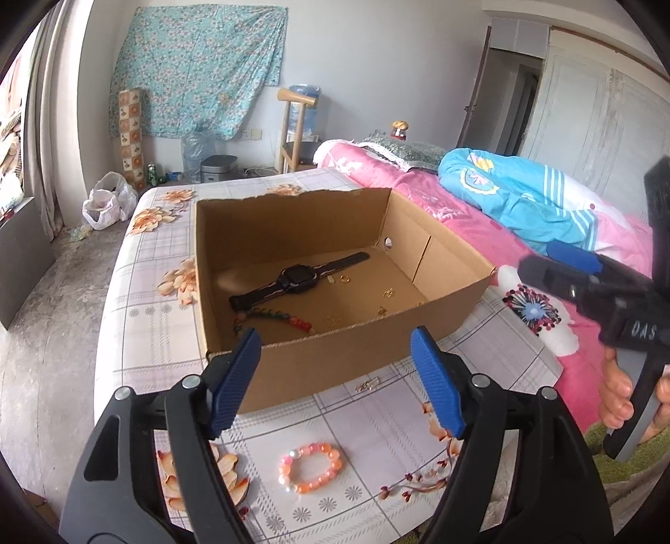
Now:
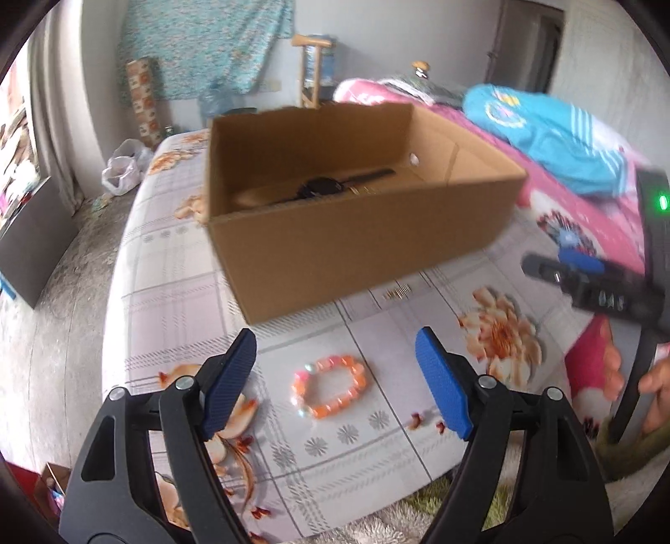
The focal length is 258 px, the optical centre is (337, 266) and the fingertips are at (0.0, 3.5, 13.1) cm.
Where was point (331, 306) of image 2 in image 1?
[309, 400]
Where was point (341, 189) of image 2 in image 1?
[317, 278]
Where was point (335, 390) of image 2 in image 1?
[315, 471]
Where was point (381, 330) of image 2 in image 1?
[354, 420]
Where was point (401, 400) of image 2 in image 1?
[372, 477]
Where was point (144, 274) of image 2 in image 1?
[132, 352]
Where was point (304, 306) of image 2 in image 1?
[286, 400]
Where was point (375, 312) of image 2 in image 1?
[348, 403]
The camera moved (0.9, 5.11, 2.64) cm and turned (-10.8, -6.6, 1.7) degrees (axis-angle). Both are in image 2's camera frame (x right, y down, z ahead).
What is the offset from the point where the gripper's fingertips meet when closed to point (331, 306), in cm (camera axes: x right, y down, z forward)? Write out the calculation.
Same point in image 1: (309, 400)
Lens distortion: too large to triangulate
Depth ≈ 22.5 cm
Right of the camera = (x - centre x) · depth / focal length = (331 - 337) · 22.5 / 258 = -0.5 cm
Down from the camera = (y - centre y) · depth / focal length = (306 - 266) · 22.5 / 258 = 3.5 cm
From the fingertips = (right, down, depth) - fingertips = (-0.5, 3.5, 22.5) - (0.0, 3.5, 13.1) = (-0.5, 0.0, 9.4) cm
If I closed now, would that point be between the fingertips? no
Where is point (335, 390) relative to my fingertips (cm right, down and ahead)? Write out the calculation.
Same point in image 1: (315, 471)
Lens distortion: too large to triangulate
Depth ≈ 17.7 cm
Right of the camera ≈ -0.2 cm
Down from the camera ≈ 9.3 cm
From the fingertips = (right, down, depth) - fingertips = (-0.2, 9.3, 17.7) - (0.0, 3.5, 13.1) = (-0.2, 5.8, 4.6) cm
If I closed now, would that point be between the fingertips? no
